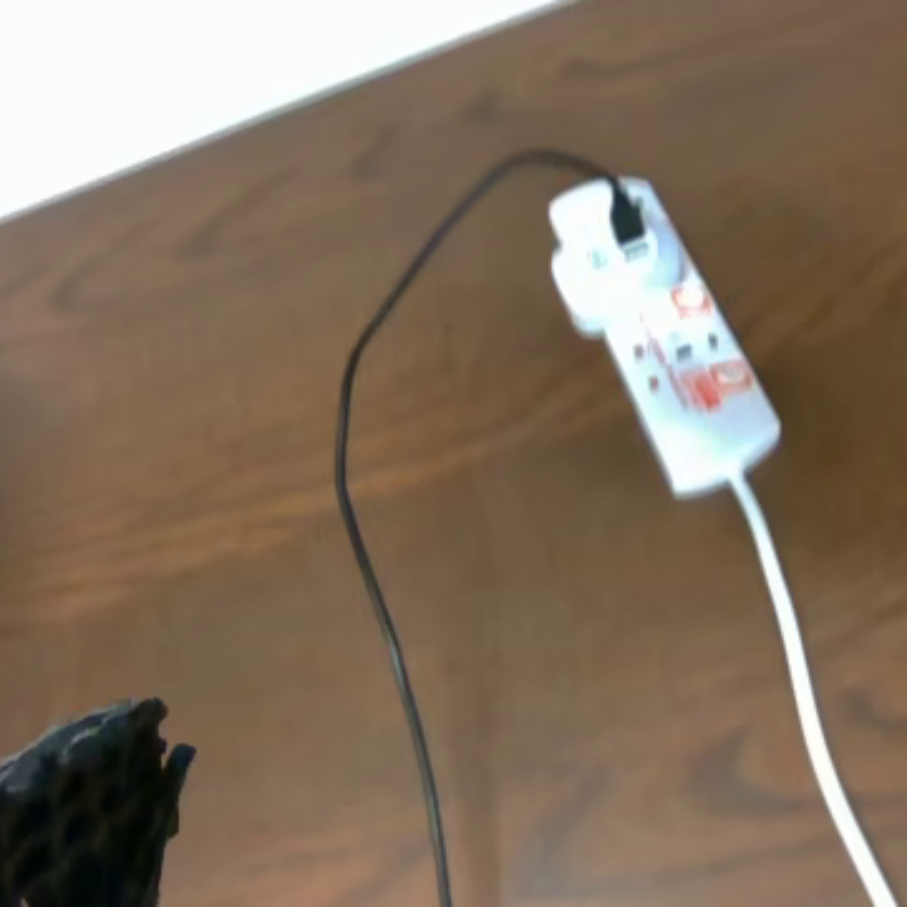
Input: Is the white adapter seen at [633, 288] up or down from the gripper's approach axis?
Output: Down.
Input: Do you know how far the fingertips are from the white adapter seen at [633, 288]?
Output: 14.6 in.
